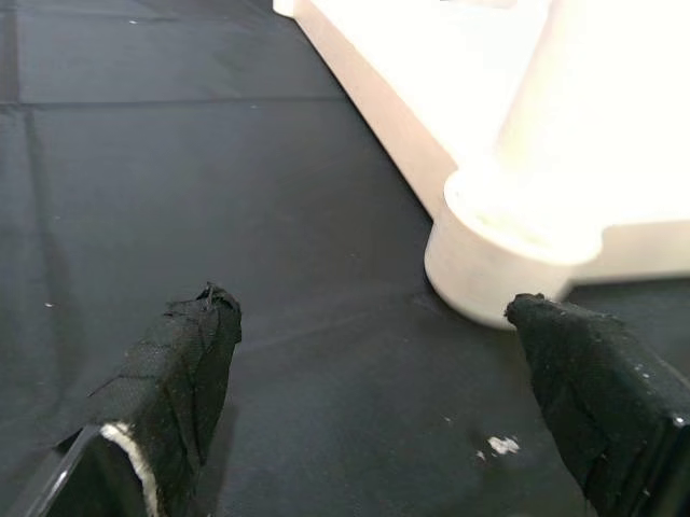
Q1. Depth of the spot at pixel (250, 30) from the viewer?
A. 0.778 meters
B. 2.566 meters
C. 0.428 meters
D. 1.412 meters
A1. C

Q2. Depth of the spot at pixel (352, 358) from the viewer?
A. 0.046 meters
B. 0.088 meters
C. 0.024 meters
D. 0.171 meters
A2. D

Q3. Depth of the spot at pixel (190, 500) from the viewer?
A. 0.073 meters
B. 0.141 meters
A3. A

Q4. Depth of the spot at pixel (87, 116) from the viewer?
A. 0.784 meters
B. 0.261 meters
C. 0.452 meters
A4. B

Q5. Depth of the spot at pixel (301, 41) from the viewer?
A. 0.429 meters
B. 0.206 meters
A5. A

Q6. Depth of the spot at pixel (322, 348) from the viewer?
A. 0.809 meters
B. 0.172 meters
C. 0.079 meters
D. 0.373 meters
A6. B

